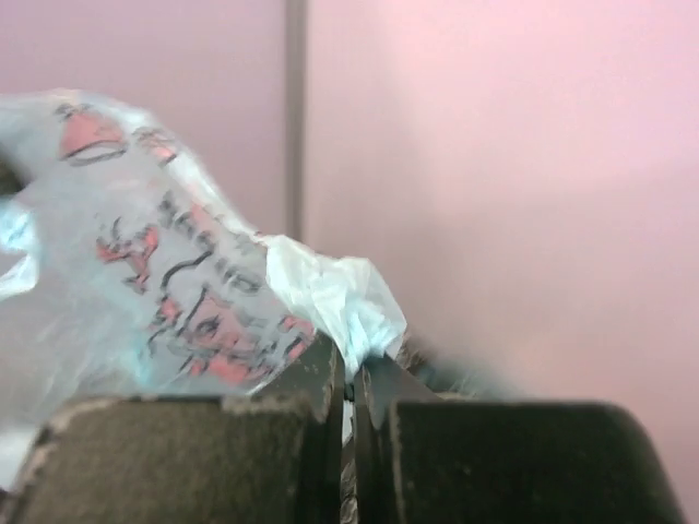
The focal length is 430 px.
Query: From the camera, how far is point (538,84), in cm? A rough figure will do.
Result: 54 cm
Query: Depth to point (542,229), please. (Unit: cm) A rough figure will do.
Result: 61 cm
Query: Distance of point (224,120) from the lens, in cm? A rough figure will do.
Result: 82 cm
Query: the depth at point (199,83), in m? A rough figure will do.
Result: 0.75 m
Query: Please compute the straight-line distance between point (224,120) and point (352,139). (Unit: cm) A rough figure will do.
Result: 25 cm
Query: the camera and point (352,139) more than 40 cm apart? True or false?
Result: True
